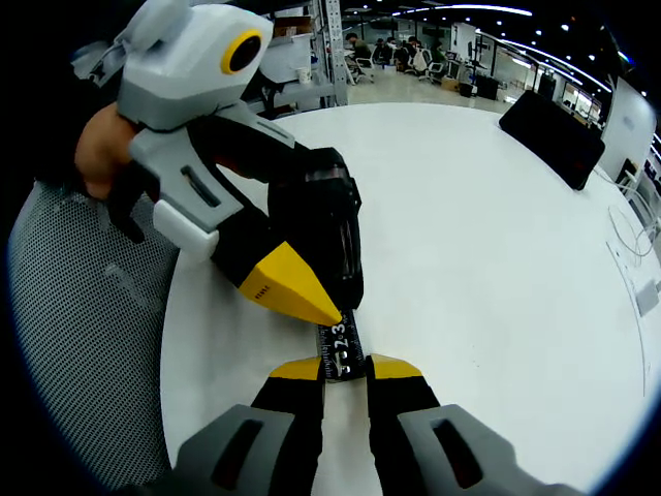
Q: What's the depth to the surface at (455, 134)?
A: 287 millimetres.
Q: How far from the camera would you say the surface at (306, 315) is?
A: 102 millimetres.
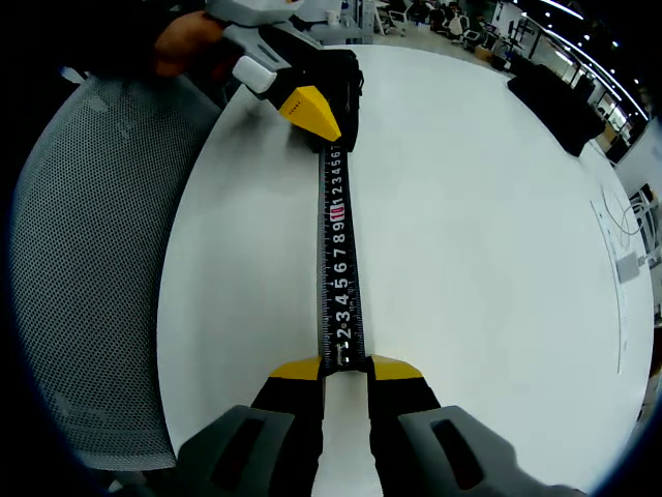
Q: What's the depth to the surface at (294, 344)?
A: 130 millimetres.
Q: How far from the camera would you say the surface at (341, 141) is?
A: 167 millimetres.
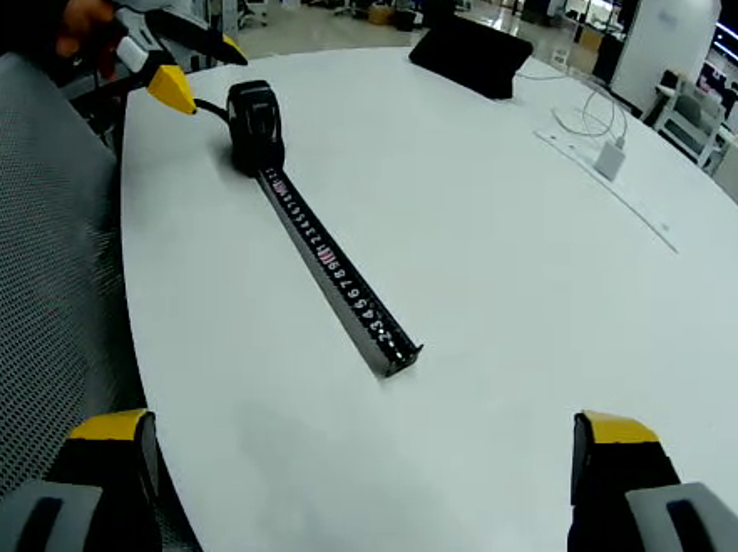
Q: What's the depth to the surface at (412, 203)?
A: 339 millimetres.
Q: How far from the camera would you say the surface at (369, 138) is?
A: 411 millimetres.
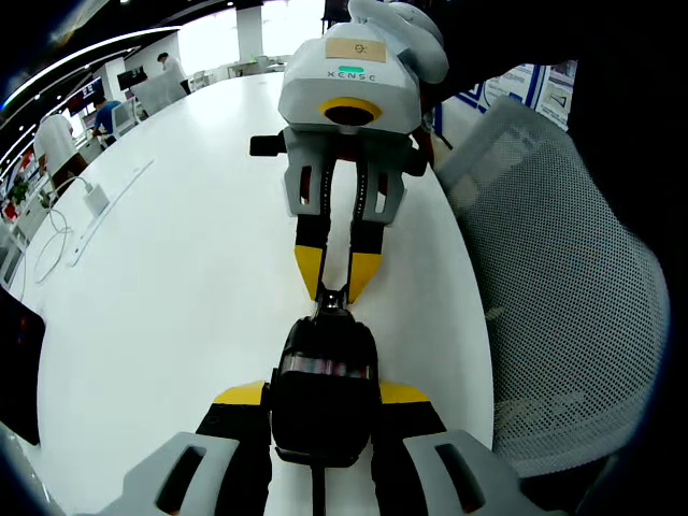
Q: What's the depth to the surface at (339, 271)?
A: 214 millimetres.
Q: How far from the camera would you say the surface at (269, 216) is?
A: 251 millimetres.
